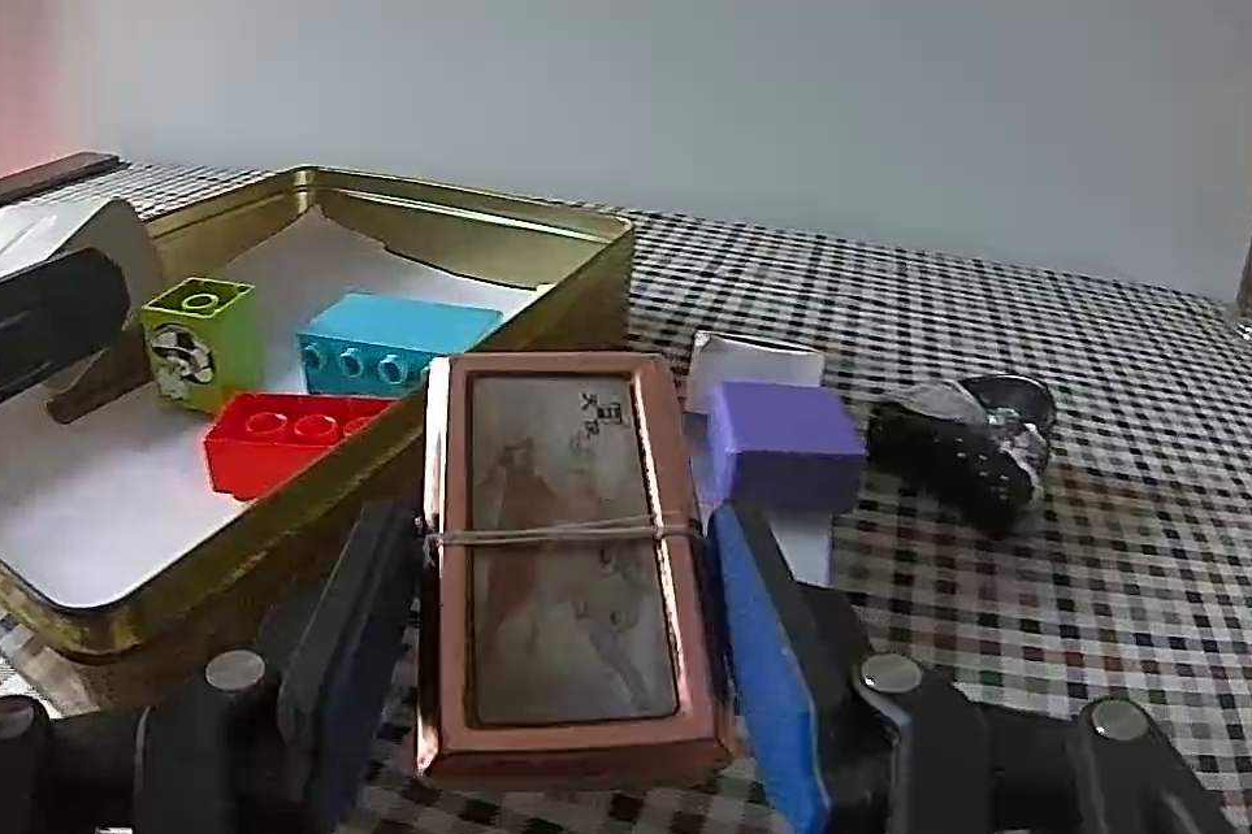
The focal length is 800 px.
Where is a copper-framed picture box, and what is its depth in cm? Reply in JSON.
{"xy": [564, 656], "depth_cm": 9.9}
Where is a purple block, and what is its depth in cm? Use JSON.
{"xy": [782, 446], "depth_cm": 19.6}
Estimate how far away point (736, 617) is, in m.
0.099
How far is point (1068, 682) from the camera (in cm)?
16.4
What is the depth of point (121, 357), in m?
0.269
